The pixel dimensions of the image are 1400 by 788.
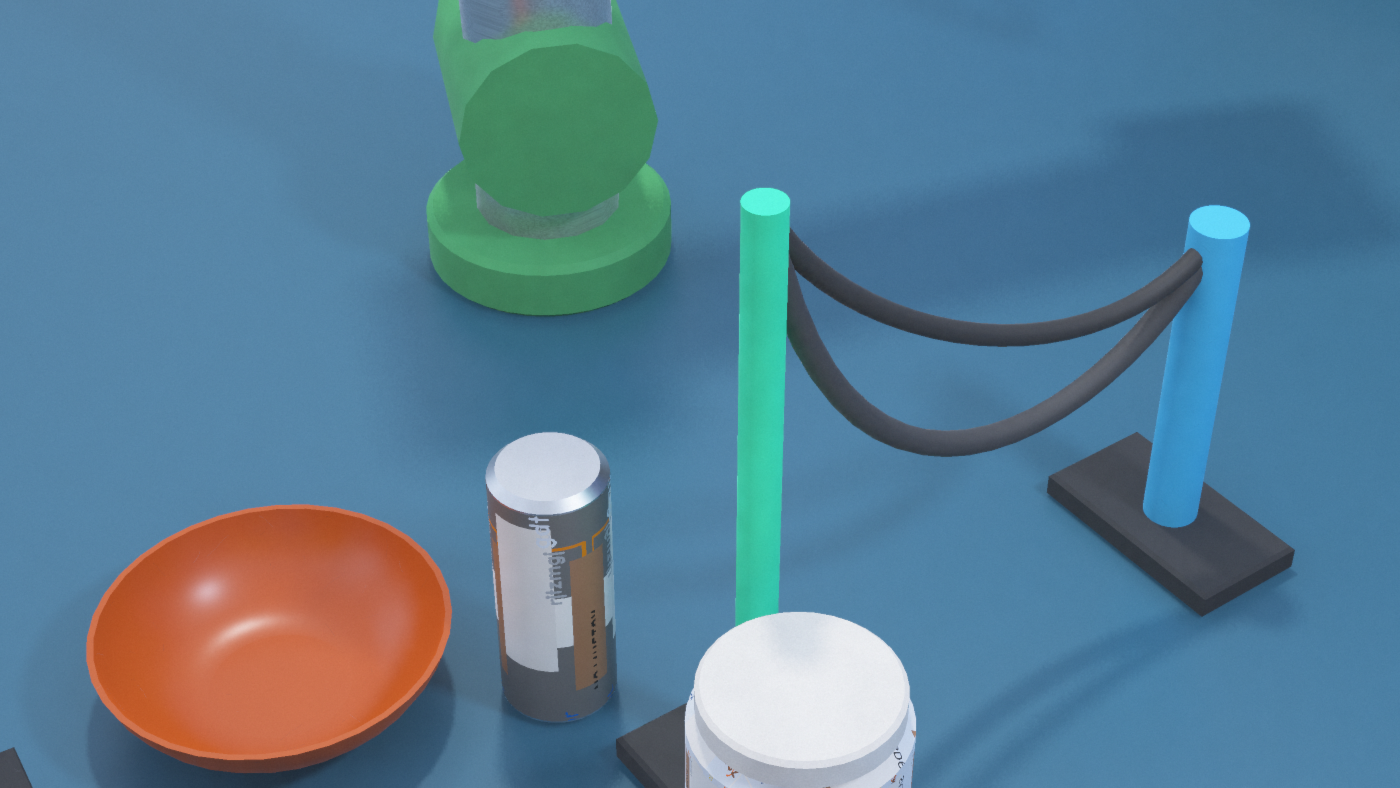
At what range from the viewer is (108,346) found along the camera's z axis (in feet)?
4.098

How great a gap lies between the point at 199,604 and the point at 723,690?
0.320 metres

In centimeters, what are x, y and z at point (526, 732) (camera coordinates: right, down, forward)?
(-7.8, 15.3, 102.5)

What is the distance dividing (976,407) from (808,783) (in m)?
0.406

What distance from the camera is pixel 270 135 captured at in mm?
1418

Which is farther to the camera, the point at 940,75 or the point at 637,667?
the point at 940,75

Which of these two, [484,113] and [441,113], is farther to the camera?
[441,113]

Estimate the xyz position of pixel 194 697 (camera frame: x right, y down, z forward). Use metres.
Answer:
(-0.231, 0.139, 1.036)

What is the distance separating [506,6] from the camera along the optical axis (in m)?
1.178

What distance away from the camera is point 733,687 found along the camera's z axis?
864 mm

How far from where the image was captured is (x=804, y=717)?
2.795 ft

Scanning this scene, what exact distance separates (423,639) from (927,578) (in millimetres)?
247

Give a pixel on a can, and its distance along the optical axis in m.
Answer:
(553, 575), 0.967 m

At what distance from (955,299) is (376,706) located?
43.3 cm

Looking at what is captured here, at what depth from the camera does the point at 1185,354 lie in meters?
1.047

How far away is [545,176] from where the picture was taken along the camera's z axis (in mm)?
1221

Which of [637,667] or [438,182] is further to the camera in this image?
[438,182]

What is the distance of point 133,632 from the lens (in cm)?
104.1
